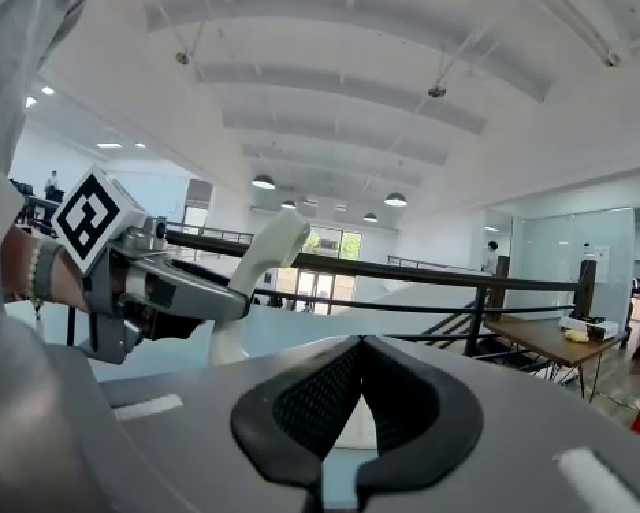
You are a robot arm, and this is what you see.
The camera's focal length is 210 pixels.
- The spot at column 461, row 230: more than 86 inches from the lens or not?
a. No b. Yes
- b
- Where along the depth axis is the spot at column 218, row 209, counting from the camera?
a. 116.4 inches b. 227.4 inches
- b
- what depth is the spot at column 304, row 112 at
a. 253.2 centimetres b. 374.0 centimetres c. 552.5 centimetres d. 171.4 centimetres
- b
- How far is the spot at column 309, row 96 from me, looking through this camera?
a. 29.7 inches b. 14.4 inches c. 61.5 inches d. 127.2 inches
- d
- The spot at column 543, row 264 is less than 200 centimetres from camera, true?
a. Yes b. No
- b
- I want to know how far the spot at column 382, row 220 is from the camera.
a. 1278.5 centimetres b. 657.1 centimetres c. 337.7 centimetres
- b
